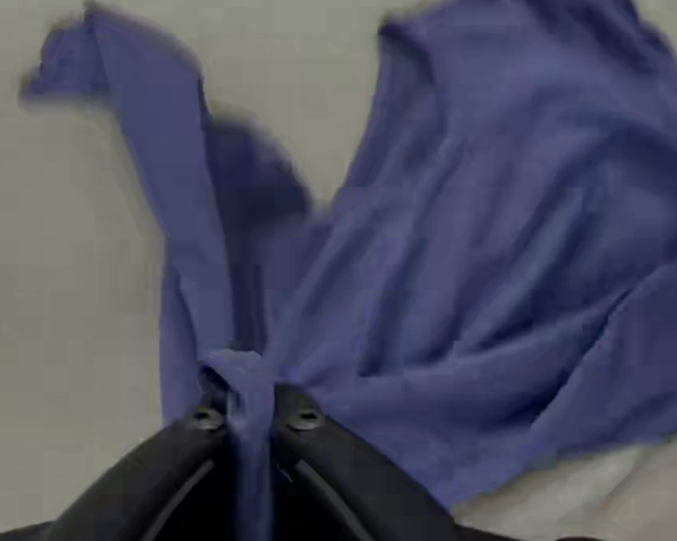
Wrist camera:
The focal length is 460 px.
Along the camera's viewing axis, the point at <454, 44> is 298 mm out.
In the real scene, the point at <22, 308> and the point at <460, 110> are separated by 257 mm, point to point.
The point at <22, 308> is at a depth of 193 mm.
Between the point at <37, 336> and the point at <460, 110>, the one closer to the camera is the point at <37, 336>.
